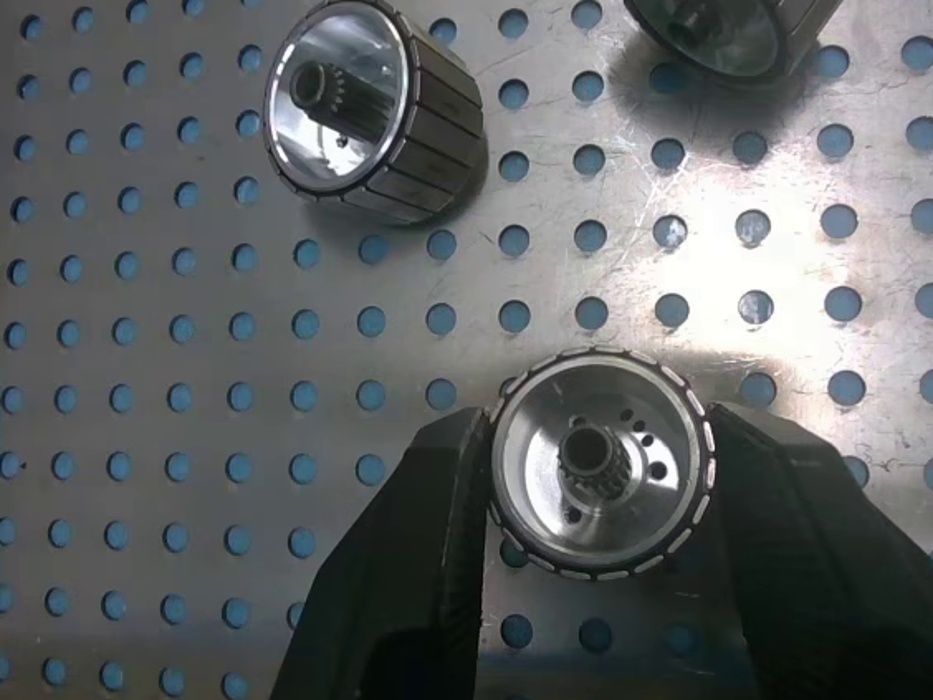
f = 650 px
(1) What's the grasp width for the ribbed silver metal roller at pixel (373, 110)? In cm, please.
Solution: 4.1 centimeters
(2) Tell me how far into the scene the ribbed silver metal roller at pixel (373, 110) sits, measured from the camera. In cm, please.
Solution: 11.5 centimeters
